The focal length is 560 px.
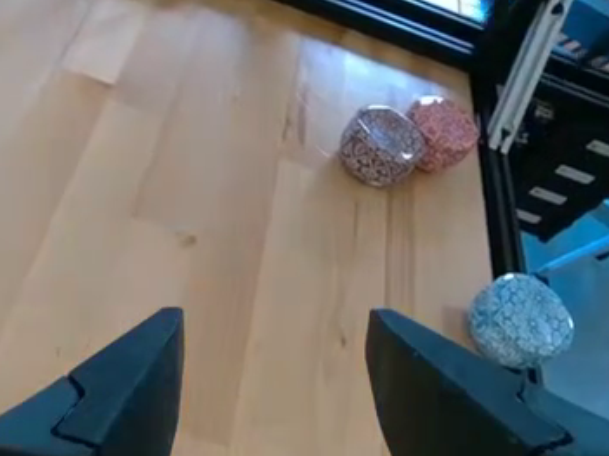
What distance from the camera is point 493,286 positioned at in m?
0.412

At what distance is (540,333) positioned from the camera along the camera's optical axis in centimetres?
39.6

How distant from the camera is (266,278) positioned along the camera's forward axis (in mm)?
385

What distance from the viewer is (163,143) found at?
0.416m

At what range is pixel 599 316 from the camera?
1.786 m

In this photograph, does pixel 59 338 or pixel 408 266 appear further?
pixel 408 266

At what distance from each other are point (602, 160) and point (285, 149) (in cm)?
42.2

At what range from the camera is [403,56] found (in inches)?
23.69

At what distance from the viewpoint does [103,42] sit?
449mm

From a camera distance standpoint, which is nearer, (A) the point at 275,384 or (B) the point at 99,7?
(A) the point at 275,384

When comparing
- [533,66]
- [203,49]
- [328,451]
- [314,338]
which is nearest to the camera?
[328,451]

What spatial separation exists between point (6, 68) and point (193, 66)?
0.152m

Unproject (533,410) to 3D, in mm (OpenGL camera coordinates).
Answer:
(27, -21, -70)

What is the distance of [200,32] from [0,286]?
30.1 cm

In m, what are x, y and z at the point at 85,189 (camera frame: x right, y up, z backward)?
(-0.149, 0.026, -0.367)

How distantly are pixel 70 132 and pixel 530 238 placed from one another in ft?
2.064

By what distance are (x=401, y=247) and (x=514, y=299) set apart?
87 millimetres

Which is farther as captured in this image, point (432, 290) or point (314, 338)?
point (432, 290)

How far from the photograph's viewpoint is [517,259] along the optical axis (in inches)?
19.27

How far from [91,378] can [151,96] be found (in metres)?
0.399

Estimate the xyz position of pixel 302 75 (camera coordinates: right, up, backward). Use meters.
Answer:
(-0.003, 0.141, -0.524)

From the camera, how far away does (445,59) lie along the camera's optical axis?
2.032 ft

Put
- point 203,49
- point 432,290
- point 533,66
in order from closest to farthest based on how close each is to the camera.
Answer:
point 432,290 → point 203,49 → point 533,66
